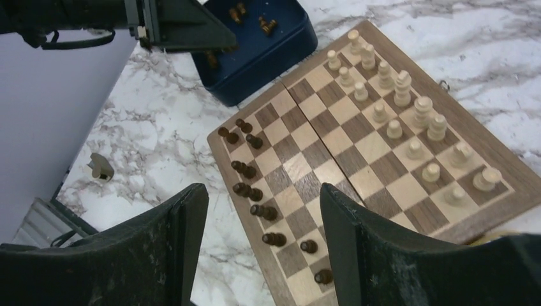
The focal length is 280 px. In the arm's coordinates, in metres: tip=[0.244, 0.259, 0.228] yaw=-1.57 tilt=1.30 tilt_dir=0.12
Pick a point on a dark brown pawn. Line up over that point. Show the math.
Dark brown pawn: at (275, 239)
Going straight down, the gripper lands at: (337, 231)
Error right in the image ~ -0.065 m
Error up in the image ~ -0.007 m
Image right, in the arm's axes = (cos(yaw), sin(yaw)) = (cos(-1.57), sin(-1.57)) = (0.001, -1.000)
Image up, in the arm's axes = (-sin(yaw), cos(yaw)) = (1.000, 0.001)
Move = error right * image right + error up * image up = -0.065 * (0.001, -1.000) + (-0.007) * (1.000, 0.001) = (-0.007, 0.065) m
Target = tip + move = (0.244, 0.259) + (-0.007, 0.065) = (0.237, 0.324) m
Distance to move = sqrt((-0.007)**2 + 0.065**2) = 0.065 m
Lined up already (within 0.02 m)? 0.065 >= 0.02, so no
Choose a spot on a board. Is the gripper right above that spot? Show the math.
Board: at (327, 145)
Going straight down, the gripper lands at: (337, 231)
Error right in the image ~ -0.001 m
Error up in the image ~ 0.103 m
Image right, in the arm's axes = (cos(yaw), sin(yaw)) = (cos(-1.57), sin(-1.57)) = (0.001, -1.000)
Image up, in the arm's axes = (-sin(yaw), cos(yaw)) = (1.000, 0.001)
Move = error right * image right + error up * image up = -0.001 * (0.001, -1.000) + 0.103 * (1.000, 0.001) = (0.103, 0.001) m
Target = tip + move = (0.244, 0.259) + (0.103, 0.001) = (0.347, 0.260) m
Distance to move = sqrt(0.103**2 + 0.001**2) = 0.103 m
Lined up (within 0.02 m)? 0.103 >= 0.02, so no
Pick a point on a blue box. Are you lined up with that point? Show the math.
Blue box: at (265, 55)
Going straight down, the gripper lands at: (337, 231)
Error right in the image ~ -0.069 m
Error up in the image ~ 0.243 m
Image right, in the arm's axes = (cos(yaw), sin(yaw)) = (cos(-1.57), sin(-1.57)) = (0.001, -1.000)
Image up, in the arm's axes = (-sin(yaw), cos(yaw)) = (1.000, 0.001)
Move = error right * image right + error up * image up = -0.069 * (0.001, -1.000) + 0.243 * (1.000, 0.001) = (0.243, 0.069) m
Target = tip + move = (0.244, 0.259) + (0.243, 0.069) = (0.487, 0.328) m
Distance to move = sqrt(0.243**2 + 0.069**2) = 0.253 m
Lined up (within 0.02 m)? 0.253 >= 0.02, so no
